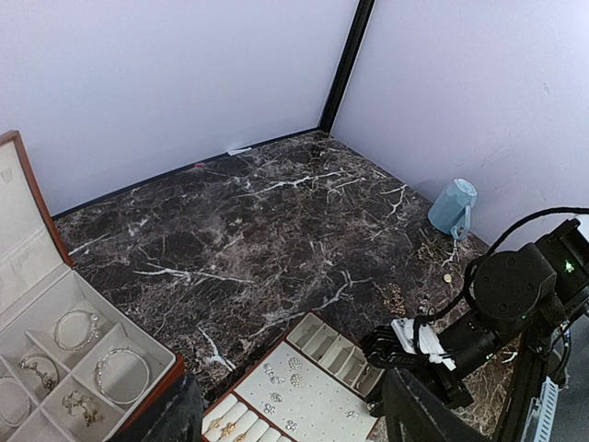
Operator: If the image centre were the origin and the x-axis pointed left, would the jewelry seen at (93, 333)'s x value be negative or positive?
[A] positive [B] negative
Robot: [A] positive
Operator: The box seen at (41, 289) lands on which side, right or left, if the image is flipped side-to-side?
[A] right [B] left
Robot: [A] right
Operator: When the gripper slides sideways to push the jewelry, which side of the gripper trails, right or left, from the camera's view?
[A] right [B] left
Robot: [A] right
